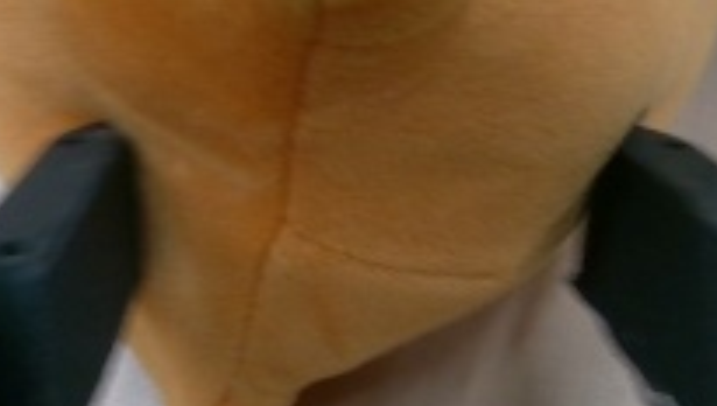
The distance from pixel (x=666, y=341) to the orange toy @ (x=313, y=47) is 5 centimeters.
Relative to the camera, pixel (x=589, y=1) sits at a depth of 8 centimeters.
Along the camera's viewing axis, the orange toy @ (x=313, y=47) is 7 centimeters out.
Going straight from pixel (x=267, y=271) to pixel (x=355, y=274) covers 1 centimeter.
